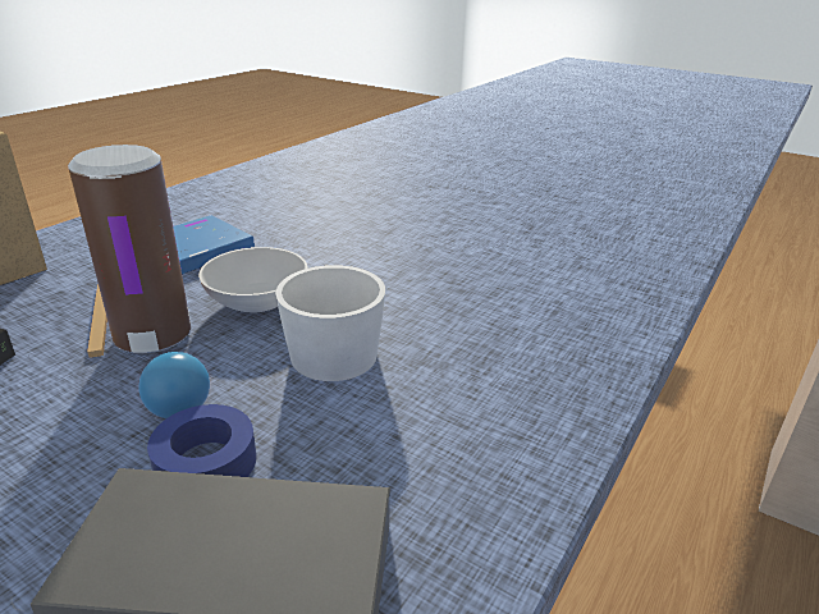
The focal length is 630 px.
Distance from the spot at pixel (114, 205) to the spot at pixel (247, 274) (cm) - 15 centimeters
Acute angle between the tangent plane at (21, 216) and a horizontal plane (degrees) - 90 degrees
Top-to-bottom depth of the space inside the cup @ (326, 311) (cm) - 4 centimeters
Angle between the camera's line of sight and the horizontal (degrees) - 30 degrees
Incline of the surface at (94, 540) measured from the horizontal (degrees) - 0 degrees
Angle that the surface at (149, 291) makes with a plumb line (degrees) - 0 degrees
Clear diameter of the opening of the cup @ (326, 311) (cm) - 6 centimeters
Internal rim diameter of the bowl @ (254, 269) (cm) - 8 centimeters
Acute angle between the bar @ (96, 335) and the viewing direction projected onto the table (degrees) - 20 degrees
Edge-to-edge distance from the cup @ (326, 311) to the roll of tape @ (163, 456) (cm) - 6 centimeters
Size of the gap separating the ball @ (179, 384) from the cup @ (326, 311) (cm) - 5 centimeters
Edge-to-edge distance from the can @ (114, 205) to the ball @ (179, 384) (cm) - 5 centimeters
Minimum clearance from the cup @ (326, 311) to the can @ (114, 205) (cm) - 7 centimeters
